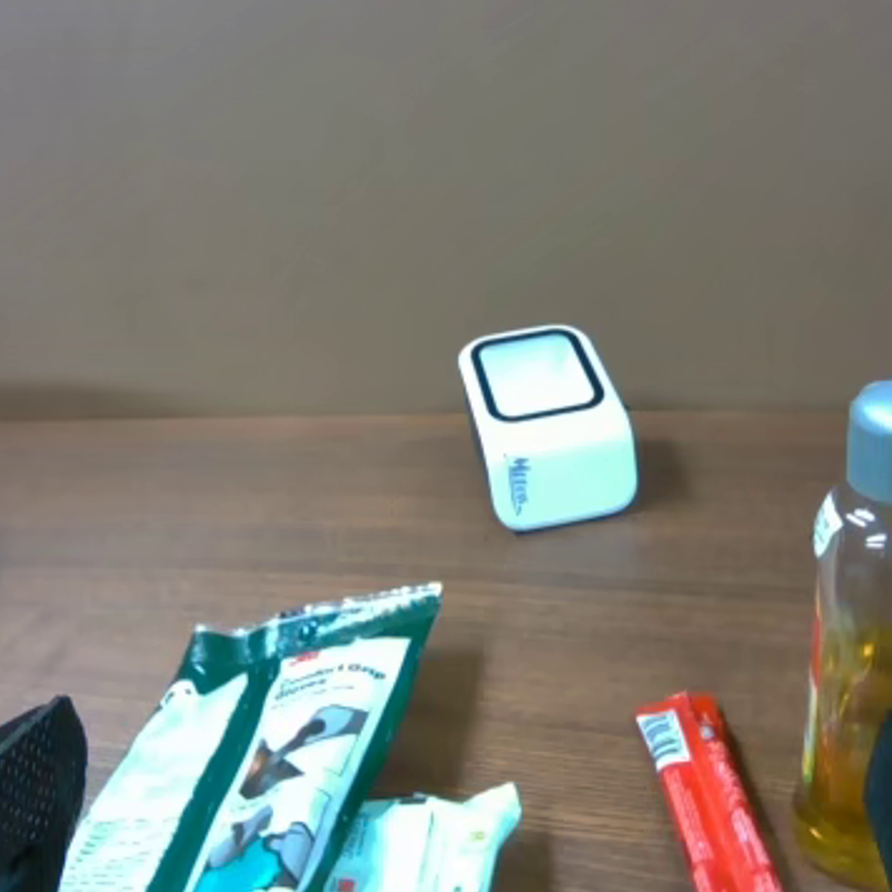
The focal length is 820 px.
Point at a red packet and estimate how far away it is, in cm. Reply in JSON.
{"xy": [680, 722], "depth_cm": 32.2}
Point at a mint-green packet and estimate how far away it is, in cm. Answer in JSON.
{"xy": [219, 818], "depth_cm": 29.2}
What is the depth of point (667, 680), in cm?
36.1
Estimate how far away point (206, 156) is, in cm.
62.8
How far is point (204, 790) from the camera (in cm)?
31.0
